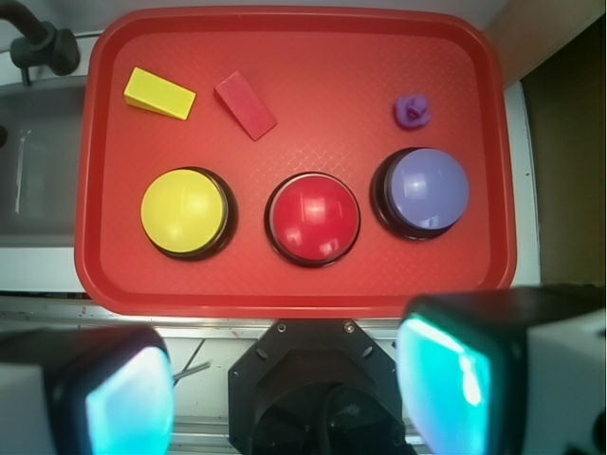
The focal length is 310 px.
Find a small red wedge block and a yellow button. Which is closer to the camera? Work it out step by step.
Small red wedge block: pixel (246, 105), depth ≈ 28.6 cm
Yellow button: pixel (183, 210), depth ≈ 25.5 cm
Comparison: 25.5 < 28.6
Closer: yellow button
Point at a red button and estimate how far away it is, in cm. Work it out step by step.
Pixel: (312, 217)
Edge pixels: (313, 173), (313, 266)
Size in the image = 266 - 173 = 93 px
Actual size ≈ 8.0 cm
Depth = focal length × actual size / size in the image = 310 × 8.0 / 93 = 26.7 cm
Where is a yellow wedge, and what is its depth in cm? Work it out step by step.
Pixel: (159, 93)
Edge pixels: (127, 83), (190, 109)
Size in the image = √((190 - 127)² + (109 - 83)²) = 68 px
Actual size ≈ 6.0 cm
Depth = focal length × actual size / size in the image = 310 × 6.0 / 68 = 27.4 cm
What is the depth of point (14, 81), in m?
0.303
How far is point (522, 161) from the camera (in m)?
0.304
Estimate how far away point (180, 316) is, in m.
0.273
